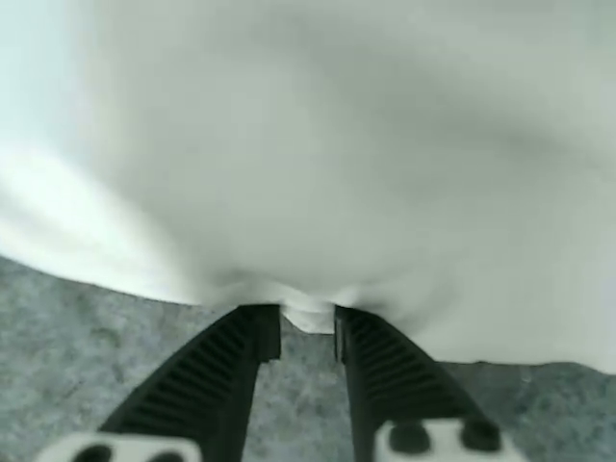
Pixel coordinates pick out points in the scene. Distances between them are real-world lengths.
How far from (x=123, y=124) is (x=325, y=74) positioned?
5.5 cm

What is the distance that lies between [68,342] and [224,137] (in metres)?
0.073

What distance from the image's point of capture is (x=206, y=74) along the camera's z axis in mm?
112

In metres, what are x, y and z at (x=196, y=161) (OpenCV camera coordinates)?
(-0.031, -0.020, 0.123)

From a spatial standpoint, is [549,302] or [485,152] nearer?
[485,152]

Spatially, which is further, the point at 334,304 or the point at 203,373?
the point at 334,304

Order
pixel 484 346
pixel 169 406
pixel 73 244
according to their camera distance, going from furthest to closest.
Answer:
pixel 484 346, pixel 73 244, pixel 169 406

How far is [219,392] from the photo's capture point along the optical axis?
0.379 ft

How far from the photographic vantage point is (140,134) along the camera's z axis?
11.8cm

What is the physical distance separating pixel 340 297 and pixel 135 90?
89 millimetres

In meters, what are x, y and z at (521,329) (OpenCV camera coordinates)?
(0.077, 0.035, 0.157)

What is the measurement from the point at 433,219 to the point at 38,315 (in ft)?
0.383

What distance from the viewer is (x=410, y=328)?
0.509 feet

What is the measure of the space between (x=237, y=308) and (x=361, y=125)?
7.4 cm

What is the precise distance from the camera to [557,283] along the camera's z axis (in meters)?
0.148

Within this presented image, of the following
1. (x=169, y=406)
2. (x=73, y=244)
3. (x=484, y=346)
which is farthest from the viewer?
(x=484, y=346)

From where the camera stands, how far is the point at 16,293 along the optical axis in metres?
0.114

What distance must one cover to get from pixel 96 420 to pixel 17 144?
9.0 cm

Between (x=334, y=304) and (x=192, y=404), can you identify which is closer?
(x=192, y=404)

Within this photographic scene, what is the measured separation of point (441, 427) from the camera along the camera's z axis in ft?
0.316

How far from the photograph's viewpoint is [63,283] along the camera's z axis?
4.77 inches

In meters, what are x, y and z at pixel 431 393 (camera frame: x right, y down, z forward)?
(0.031, 0.041, 0.110)

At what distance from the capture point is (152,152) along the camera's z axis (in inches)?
4.77
